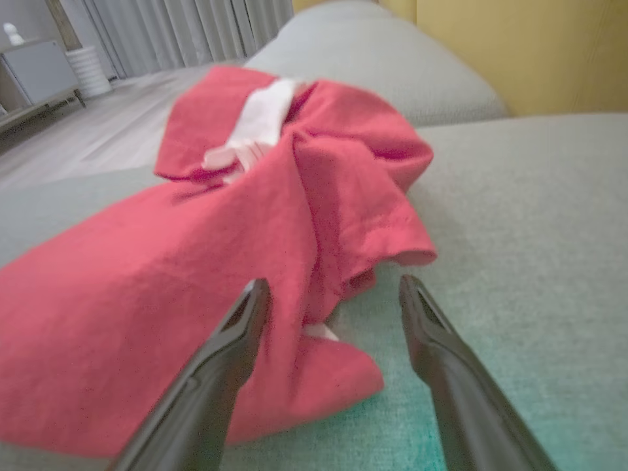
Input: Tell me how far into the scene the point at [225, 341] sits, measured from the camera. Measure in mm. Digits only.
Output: 81
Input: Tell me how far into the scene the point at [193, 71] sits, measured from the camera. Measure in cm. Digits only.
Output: 307.1
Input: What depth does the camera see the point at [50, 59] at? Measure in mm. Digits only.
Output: 2305
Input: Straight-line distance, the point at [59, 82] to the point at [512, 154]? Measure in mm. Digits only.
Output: 3035
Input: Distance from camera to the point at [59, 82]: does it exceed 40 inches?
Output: yes
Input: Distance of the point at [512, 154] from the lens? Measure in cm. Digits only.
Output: 24.3
